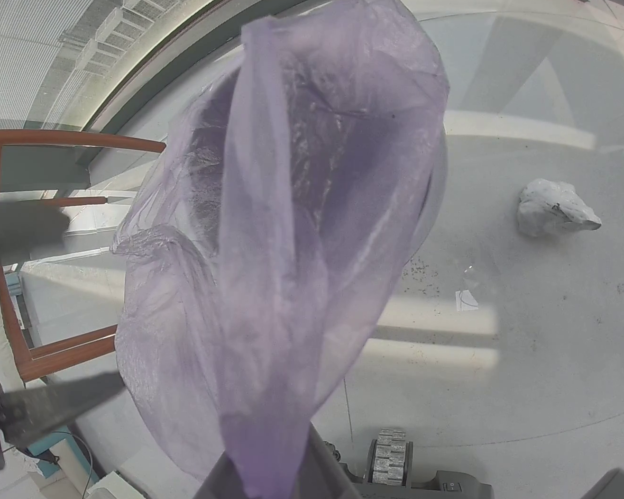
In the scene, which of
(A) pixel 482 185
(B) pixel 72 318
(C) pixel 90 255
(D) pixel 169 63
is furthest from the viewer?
(B) pixel 72 318

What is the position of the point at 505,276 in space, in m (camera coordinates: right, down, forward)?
(0.307, 0.033, 0.339)

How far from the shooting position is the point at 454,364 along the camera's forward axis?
37.4 cm

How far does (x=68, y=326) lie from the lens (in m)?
0.958

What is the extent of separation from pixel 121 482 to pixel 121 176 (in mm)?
2296

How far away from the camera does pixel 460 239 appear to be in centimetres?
35.9

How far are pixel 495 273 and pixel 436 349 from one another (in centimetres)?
15.9

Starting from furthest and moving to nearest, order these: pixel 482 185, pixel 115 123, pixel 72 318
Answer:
pixel 72 318, pixel 115 123, pixel 482 185

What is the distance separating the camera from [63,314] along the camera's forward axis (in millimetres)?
966

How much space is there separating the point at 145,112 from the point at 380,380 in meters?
0.859

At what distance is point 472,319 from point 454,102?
0.341m

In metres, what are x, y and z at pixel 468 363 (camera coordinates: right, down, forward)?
(0.278, 0.187, 0.366)

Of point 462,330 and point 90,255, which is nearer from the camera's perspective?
point 462,330

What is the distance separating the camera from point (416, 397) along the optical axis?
1.309 feet

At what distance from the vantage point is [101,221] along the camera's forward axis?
2.187 ft

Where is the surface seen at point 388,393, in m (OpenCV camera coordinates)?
(0.154, 0.267, 0.416)

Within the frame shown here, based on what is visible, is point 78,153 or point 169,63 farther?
point 78,153

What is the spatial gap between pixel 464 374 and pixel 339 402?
249 mm

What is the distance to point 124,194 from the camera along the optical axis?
23.64 inches

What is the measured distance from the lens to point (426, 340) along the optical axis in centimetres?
38.8

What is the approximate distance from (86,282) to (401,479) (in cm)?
123.6

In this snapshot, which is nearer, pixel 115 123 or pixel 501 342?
pixel 501 342

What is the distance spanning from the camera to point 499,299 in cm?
34.4
